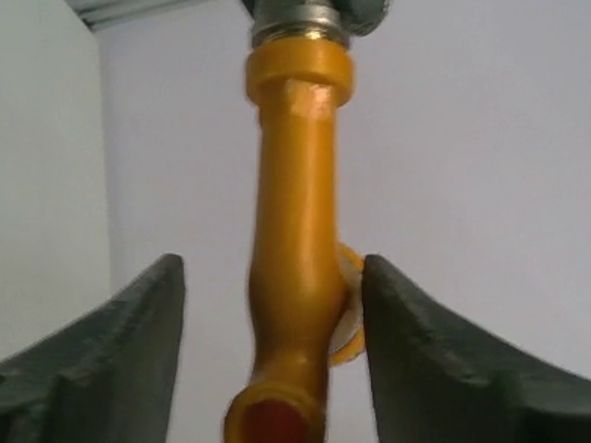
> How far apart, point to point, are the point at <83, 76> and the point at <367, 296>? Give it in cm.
78.4 centimetres.
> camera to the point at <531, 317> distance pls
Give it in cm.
69.3 centimetres.
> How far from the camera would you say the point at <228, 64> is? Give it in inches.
34.0 inches.
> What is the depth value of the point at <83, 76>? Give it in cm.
81.6 centimetres.
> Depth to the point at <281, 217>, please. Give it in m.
0.128 metres.
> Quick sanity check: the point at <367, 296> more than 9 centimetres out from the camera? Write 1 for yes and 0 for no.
1
